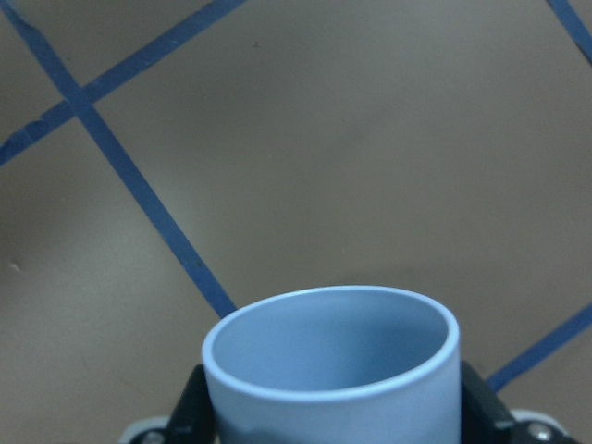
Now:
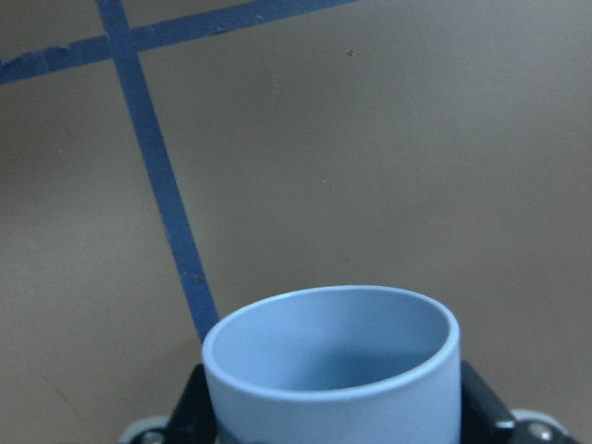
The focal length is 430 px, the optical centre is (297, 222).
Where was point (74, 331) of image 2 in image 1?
[118, 331]
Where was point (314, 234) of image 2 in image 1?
[275, 199]
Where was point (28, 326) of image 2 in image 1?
[84, 337]
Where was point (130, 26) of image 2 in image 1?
[80, 85]
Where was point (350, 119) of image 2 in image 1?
[274, 98]
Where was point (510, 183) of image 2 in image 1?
[425, 104]
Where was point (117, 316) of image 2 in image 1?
[146, 310]
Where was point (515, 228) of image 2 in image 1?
[442, 139]
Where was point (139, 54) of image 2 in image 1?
[94, 105]
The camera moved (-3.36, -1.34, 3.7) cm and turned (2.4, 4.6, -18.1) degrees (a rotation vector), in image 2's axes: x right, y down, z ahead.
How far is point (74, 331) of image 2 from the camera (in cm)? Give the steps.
In image 1: (118, 331)
Lens distortion: small
With the camera's turn undone = (118, 331) rotated by (-2.4, -4.6, 18.1) degrees = (45, 285)
Disparity in y = 285 − 331 = -46 px
Pixels from centre = 285 − 222 = 63 px
Depth = (focal length × move down − pixels from centre × move ahead) ÷ disparity = (430 × (-1.34) − 63 × 3.7) ÷ (-46) = (-576.2 − 233.1) ÷ (-46) = -809.3 ÷ (-46) = 17.6 cm
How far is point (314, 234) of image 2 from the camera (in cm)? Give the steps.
In image 1: (275, 199)
Lens distortion: small
With the camera's turn undone = (275, 199) rotated by (-2.4, -4.6, 18.1) degrees = (246, 205)
Disparity in x = 246 − 314 = -68 px
Pixels from centre = 246 − 297 = -51 px
Depth = (focal length × move right − pixels from centre × move ahead) ÷ disparity = (430 × (-3.36) − (-51) × 3.7) ÷ (-68) = (-1444.8 − (-188.7)) ÷ (-68) = -1256.1 ÷ (-68) = 18.5 cm
